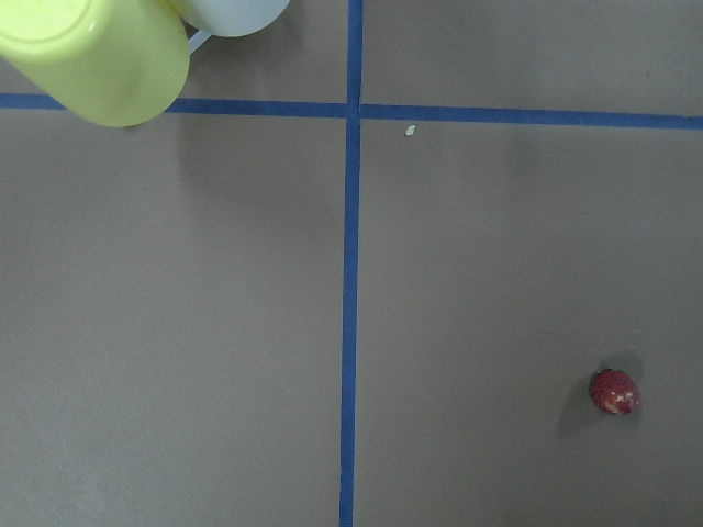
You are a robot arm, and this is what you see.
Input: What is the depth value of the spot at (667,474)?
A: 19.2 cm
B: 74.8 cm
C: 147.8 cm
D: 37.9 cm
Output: D
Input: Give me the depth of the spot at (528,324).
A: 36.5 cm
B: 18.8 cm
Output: A
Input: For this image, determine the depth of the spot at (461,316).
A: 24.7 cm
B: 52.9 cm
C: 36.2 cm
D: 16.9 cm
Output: C
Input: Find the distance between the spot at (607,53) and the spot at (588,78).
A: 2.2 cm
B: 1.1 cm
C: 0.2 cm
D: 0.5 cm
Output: A
